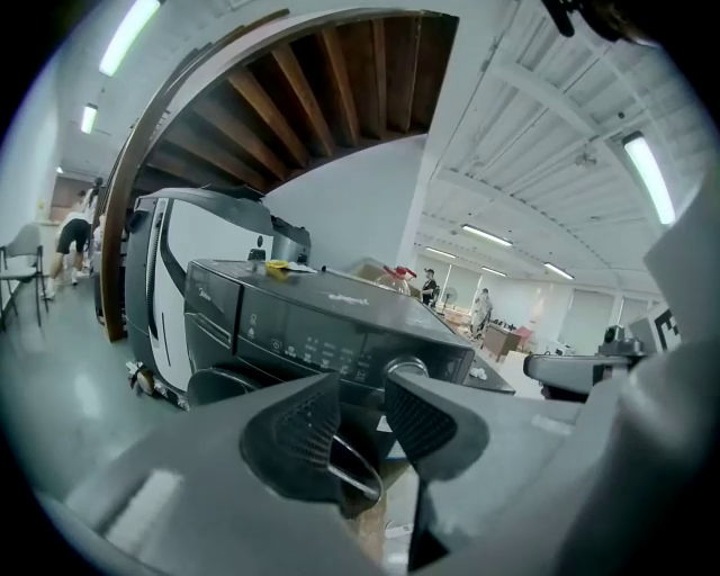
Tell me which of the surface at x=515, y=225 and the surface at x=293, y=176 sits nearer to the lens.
the surface at x=293, y=176
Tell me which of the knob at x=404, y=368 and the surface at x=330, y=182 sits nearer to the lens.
the knob at x=404, y=368
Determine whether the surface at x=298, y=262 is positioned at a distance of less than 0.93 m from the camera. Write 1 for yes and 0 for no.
0
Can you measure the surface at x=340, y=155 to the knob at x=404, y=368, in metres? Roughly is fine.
1.9 m
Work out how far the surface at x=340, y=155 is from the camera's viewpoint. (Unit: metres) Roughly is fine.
1.4 m
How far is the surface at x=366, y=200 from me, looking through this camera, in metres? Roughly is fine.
1.5 m
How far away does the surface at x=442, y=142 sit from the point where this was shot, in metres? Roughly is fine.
1.3 m
